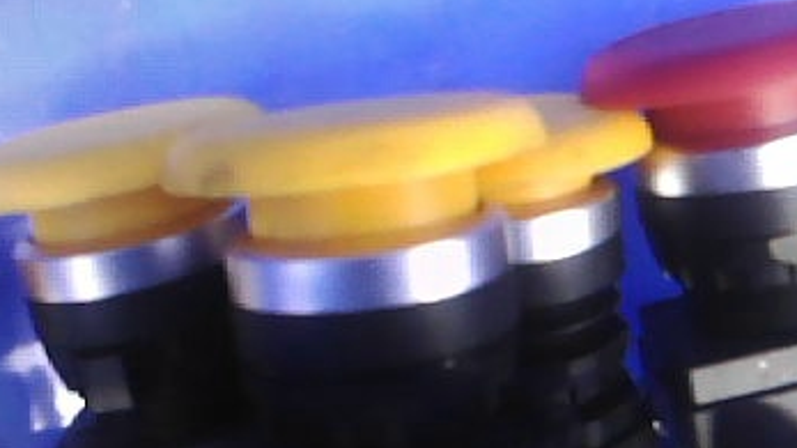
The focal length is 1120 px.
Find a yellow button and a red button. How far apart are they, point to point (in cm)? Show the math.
Yellow button: pixel (366, 166), depth: about 10.0 cm
Red button: pixel (733, 79), depth: about 12.9 cm
Difference in the image plane: about 4.2 cm
Depth difference = 12.9 - 10.0 = 2.9 cm
Straight-line distance = sqrt(difference in the image plane^2 + depth difference^2) = sqrt(4.2^2 + 2.9^2) = 5.1 cm
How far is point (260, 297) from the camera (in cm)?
10.6
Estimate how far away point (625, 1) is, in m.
0.160
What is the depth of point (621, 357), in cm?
14.3
